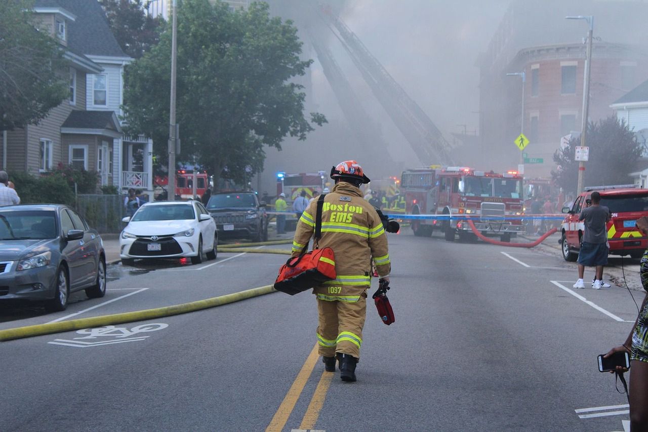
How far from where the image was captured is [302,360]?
7844mm

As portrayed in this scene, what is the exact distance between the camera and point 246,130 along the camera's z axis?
122 ft

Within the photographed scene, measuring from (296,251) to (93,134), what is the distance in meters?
31.1

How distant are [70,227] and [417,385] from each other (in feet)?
24.9

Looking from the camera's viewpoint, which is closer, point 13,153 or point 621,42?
point 13,153

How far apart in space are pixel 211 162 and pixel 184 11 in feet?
23.3

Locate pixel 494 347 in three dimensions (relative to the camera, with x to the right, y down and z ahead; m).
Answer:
(1.88, 1.46, 8.72)

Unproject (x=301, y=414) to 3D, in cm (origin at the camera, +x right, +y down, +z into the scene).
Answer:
(-16, 147, 582)

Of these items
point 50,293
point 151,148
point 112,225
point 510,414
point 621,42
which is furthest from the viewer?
point 621,42

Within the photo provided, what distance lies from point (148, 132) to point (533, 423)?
1327 inches

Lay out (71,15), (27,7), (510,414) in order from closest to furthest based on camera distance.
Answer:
(510,414) < (27,7) < (71,15)

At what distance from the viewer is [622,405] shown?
6324 mm

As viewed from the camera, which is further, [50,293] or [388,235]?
[388,235]

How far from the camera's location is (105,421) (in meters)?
5.67

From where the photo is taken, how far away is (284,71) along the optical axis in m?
36.9

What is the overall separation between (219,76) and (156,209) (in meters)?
16.7

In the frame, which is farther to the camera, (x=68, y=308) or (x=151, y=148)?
(x=151, y=148)

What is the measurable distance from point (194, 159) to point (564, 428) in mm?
36370

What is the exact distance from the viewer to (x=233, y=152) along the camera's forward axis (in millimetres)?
37469

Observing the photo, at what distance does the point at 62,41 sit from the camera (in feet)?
112

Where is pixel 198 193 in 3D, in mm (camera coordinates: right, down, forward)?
(-8926, -1616, 55906)

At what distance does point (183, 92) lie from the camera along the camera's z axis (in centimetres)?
3591

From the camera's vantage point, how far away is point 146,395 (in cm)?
643
